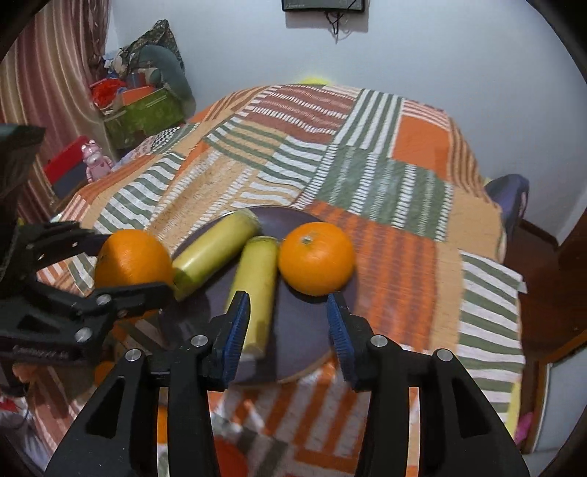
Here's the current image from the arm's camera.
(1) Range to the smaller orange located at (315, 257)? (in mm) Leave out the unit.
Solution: 168
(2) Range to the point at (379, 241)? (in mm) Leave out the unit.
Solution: 233
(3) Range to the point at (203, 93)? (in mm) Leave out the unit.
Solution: 1208
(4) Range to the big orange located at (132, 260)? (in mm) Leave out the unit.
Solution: 114
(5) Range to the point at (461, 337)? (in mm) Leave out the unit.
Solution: 156
